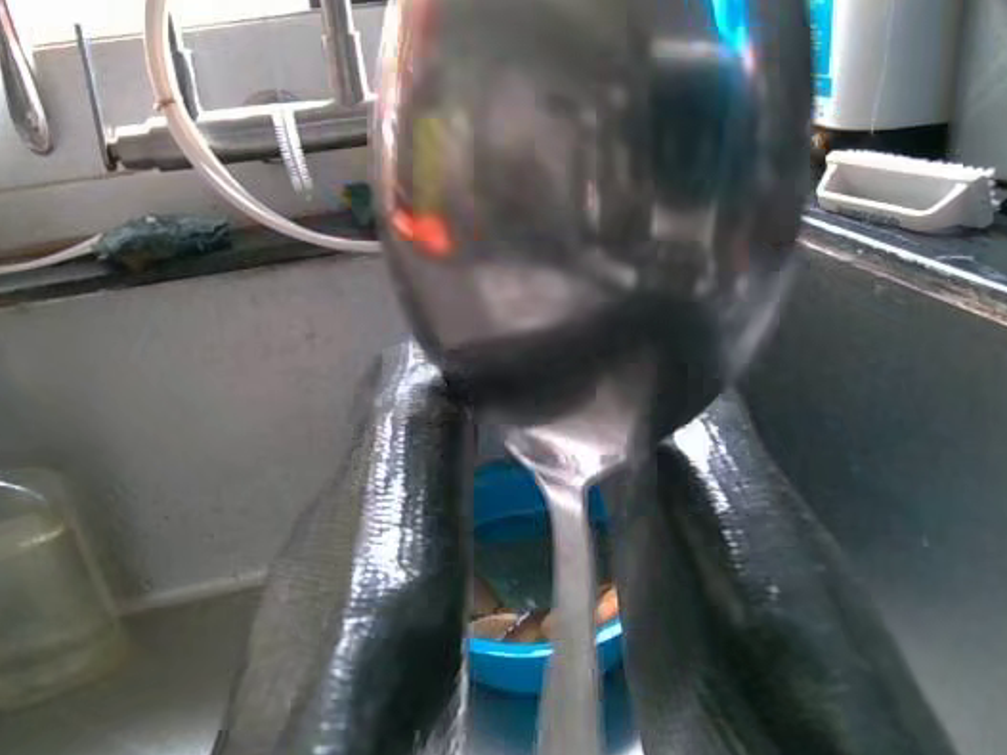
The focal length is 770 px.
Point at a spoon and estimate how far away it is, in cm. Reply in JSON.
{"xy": [591, 130], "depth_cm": 6.6}
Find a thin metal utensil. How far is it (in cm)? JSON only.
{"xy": [25, 107], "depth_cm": 45.0}
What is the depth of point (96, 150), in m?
0.457
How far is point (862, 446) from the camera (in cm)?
35.3
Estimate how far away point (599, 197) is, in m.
0.067
